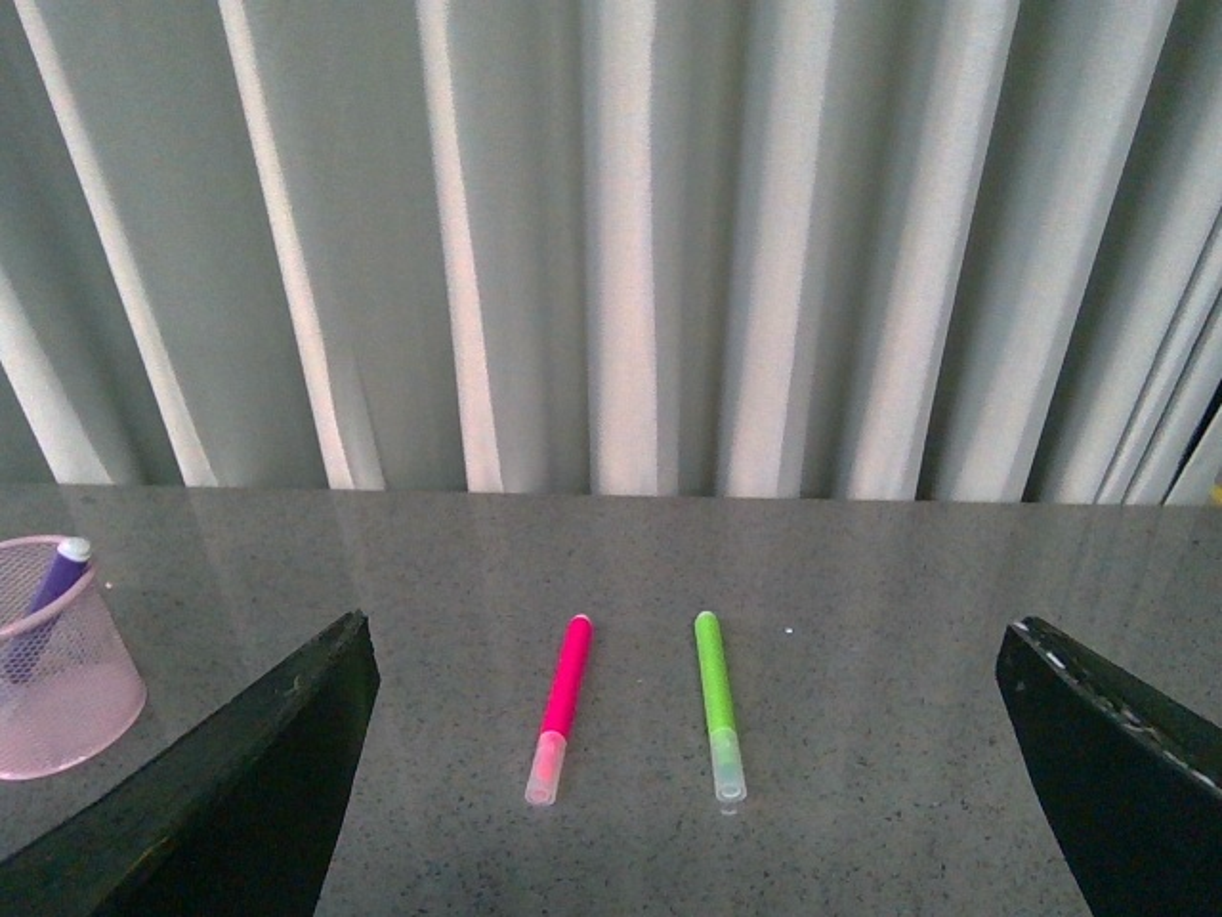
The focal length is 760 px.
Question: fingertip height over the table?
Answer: ~268 mm

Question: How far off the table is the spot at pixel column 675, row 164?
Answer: ~272 mm

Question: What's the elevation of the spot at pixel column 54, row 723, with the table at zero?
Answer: ~35 mm

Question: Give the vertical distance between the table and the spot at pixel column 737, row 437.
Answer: ~56 mm

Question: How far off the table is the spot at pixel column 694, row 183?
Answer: ~256 mm

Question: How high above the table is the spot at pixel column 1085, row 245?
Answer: ~223 mm

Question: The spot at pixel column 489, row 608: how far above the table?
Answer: ~0 mm

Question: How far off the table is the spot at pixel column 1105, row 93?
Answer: ~319 mm

